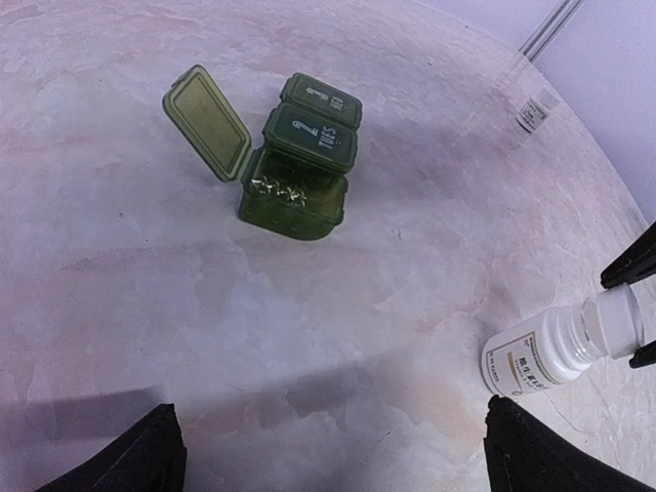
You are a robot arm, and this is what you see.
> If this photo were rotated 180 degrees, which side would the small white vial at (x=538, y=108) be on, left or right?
left
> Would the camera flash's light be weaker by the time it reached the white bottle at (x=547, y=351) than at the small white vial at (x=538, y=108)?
no
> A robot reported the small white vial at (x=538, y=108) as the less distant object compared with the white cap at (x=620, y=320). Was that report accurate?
no
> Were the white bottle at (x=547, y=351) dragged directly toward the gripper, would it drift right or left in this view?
left
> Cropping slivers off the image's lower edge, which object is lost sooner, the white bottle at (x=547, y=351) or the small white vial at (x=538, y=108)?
the white bottle
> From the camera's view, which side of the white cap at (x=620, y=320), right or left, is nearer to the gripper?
left
